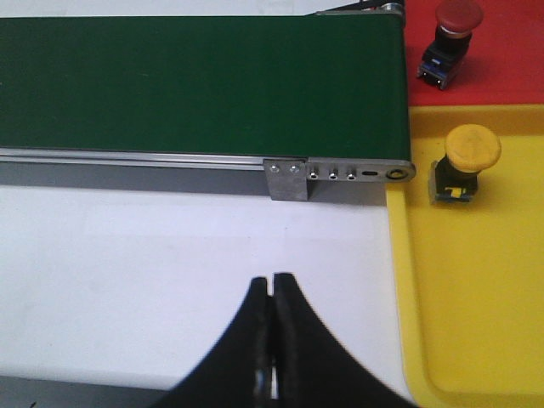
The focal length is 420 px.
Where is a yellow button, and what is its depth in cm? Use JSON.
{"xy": [473, 146], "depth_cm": 29.8}
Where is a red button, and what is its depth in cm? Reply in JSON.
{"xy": [460, 16], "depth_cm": 35.1}
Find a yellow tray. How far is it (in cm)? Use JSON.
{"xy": [469, 259], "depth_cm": 34.0}
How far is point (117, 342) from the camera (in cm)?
33.9
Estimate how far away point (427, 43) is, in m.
0.44
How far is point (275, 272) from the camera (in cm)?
35.2
